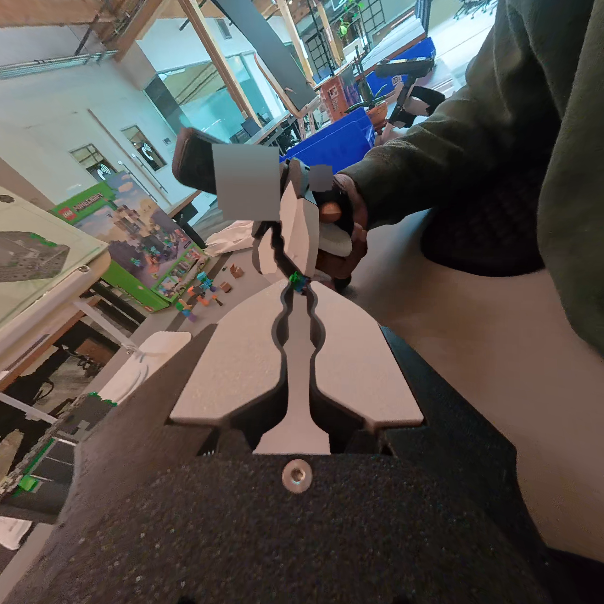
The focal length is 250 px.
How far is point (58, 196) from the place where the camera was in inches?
152.12

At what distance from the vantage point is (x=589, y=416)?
13.9cm

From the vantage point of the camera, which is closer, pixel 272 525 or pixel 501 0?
pixel 272 525

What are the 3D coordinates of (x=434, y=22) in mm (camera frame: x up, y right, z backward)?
(4750, 2245, -4301)

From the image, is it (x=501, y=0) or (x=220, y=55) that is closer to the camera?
(x=501, y=0)

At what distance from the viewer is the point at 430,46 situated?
1.170m

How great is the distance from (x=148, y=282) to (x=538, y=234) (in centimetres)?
63.4

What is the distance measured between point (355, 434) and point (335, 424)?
11 millimetres

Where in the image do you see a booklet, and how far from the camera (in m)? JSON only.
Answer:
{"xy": [32, 248], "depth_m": 0.359}

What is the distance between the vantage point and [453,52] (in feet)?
10.712

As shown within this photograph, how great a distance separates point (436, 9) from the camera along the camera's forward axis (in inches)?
167.53

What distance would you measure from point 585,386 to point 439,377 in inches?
5.81

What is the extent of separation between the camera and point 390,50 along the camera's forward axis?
2.107 m

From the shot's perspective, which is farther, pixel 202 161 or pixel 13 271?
pixel 13 271

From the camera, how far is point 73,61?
13.104 feet

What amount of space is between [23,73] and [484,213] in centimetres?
609.3

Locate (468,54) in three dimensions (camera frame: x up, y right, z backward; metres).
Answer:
(2.974, 2.004, -3.049)

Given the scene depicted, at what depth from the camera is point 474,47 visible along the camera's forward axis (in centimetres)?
318.2
